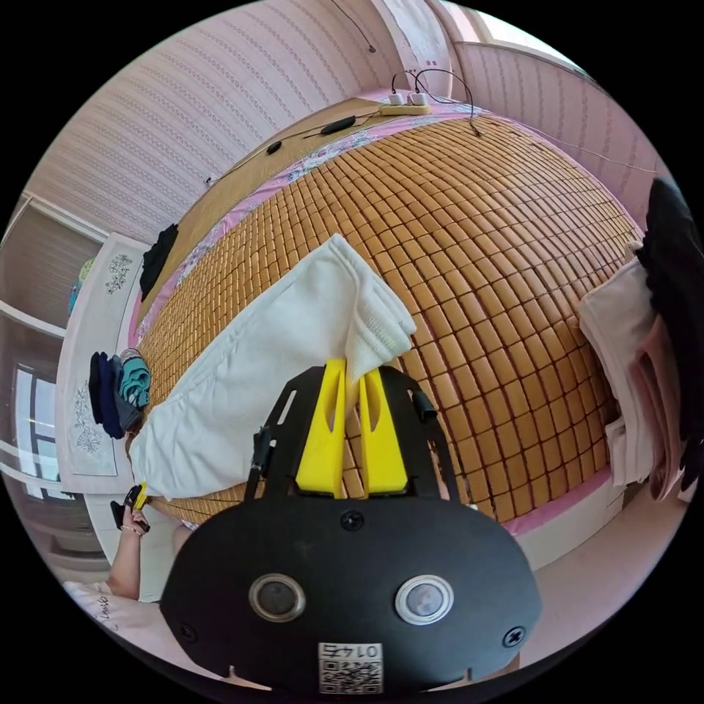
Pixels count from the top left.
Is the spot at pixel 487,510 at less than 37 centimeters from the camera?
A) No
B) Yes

B

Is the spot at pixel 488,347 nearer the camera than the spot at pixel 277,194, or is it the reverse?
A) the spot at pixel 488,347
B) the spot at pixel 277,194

A

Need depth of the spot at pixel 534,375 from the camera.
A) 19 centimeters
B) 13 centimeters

A

